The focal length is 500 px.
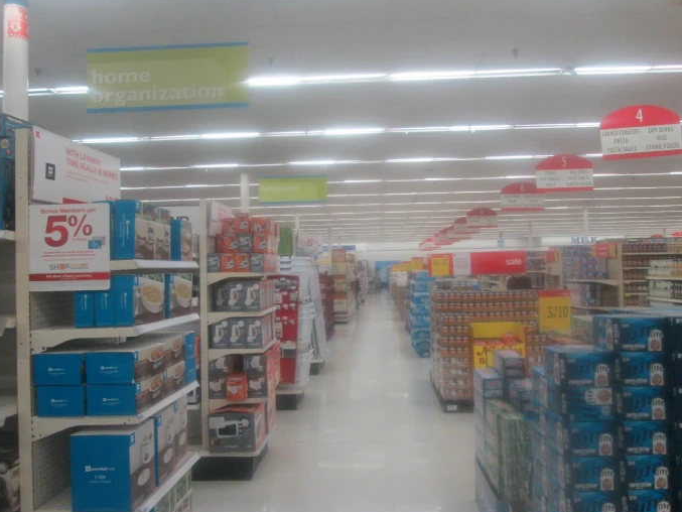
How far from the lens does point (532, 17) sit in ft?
18.1

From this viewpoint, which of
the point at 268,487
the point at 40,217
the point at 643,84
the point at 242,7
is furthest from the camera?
the point at 643,84

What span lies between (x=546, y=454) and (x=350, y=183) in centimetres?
1377

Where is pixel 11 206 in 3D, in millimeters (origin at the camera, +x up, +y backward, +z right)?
(243, -2438, -1600)

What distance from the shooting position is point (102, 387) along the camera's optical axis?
2.47m

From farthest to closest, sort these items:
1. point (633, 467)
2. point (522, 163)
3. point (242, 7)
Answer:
point (522, 163) > point (242, 7) > point (633, 467)

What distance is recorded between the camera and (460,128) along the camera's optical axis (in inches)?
389

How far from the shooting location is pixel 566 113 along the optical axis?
29.3ft

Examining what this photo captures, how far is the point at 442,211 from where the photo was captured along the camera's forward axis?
905 inches

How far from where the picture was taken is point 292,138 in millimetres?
10450

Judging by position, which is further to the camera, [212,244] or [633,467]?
[212,244]

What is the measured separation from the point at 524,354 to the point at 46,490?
474cm

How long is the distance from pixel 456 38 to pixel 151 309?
5.02m

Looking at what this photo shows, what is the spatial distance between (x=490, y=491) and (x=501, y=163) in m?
11.2

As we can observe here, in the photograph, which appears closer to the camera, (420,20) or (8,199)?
(8,199)

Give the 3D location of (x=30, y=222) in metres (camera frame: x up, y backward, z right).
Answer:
(0.16, -2.42, -1.50)

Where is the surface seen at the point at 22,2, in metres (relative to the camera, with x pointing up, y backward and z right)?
(2.41, -4.74, -3.02)

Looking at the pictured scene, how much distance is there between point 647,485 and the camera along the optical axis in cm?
200

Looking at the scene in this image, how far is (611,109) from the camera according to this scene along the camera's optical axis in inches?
343

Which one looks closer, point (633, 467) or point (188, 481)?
point (633, 467)

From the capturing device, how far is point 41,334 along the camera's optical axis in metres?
2.45

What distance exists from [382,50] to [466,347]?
3890 mm

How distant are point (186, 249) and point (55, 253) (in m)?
0.87
